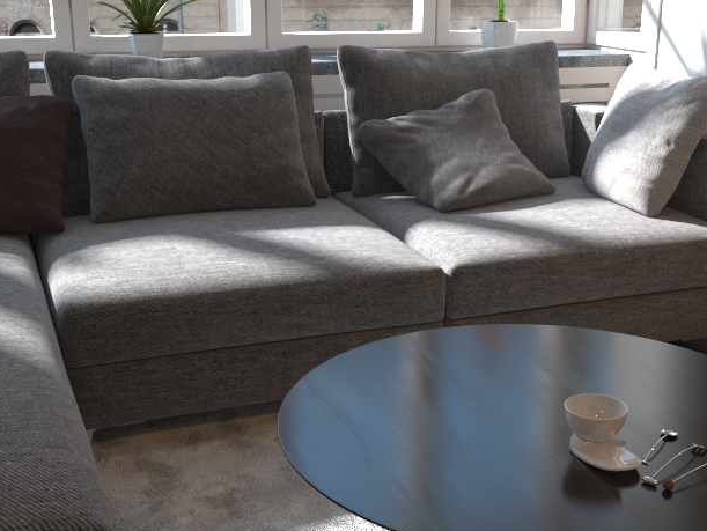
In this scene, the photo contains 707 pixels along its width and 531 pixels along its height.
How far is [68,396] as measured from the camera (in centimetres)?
185

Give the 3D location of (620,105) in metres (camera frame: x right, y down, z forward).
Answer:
(0.85, -0.51, 3.23)

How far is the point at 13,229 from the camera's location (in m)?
2.80

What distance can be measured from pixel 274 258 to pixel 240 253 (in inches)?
3.7

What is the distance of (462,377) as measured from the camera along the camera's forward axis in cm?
174

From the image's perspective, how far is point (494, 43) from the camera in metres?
3.95

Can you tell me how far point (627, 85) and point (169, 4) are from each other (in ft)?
178

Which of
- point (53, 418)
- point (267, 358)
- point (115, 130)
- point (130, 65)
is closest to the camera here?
point (53, 418)

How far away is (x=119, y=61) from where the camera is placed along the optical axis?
3.14 m

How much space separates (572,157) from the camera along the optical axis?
378cm

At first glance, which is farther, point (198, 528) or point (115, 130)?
point (115, 130)

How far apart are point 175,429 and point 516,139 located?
157cm

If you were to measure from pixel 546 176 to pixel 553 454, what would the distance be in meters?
2.21

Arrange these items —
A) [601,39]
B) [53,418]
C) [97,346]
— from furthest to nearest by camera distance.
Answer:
[601,39], [97,346], [53,418]

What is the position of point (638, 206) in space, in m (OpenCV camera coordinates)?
(0.85, -0.18, 3.04)

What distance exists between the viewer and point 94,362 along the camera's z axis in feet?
7.76

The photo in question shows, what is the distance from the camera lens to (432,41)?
4069 mm

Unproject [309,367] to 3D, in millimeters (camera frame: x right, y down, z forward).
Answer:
(-109, 254, 2549)

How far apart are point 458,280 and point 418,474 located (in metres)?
1.27

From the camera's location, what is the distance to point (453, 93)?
3.41 m

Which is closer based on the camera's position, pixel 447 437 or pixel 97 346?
pixel 447 437

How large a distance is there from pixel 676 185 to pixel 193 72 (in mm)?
1509

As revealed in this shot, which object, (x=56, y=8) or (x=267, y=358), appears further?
(x=56, y=8)
